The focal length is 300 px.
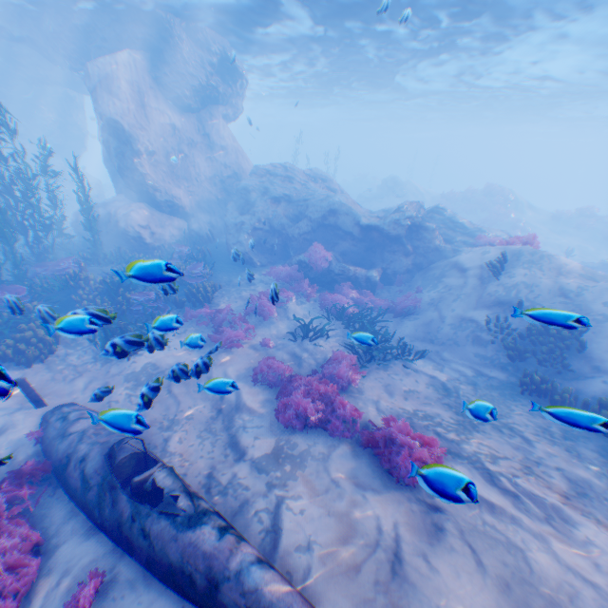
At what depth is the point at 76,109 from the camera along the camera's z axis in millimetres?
26781

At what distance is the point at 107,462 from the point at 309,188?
16.3 meters

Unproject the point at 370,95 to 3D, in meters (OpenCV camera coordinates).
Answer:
(7.40, -23.39, 34.09)

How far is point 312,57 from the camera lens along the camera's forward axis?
22359 millimetres

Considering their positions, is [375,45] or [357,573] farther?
[375,45]

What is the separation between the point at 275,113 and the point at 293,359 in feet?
182

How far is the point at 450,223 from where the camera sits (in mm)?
16875

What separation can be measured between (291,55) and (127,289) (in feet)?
69.2

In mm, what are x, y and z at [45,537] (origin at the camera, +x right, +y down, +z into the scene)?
(-4324, 3896, 5078)

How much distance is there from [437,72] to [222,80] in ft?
56.0

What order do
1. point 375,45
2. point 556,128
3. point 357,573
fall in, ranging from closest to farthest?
point 357,573, point 375,45, point 556,128

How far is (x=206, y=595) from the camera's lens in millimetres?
3881

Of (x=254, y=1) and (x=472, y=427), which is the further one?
(x=254, y=1)

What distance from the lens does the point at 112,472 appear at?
212 inches

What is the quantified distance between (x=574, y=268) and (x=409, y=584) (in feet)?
39.7

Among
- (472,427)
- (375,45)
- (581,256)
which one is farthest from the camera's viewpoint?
(581,256)

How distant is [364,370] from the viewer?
9.30 meters

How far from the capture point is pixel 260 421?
24.8ft

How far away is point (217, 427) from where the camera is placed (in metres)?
7.48

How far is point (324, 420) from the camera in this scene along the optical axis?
720cm

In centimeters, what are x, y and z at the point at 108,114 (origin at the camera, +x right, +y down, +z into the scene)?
(-962, -934, 1498)

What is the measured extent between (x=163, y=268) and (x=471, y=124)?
6586 centimetres

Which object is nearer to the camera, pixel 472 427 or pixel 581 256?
pixel 472 427
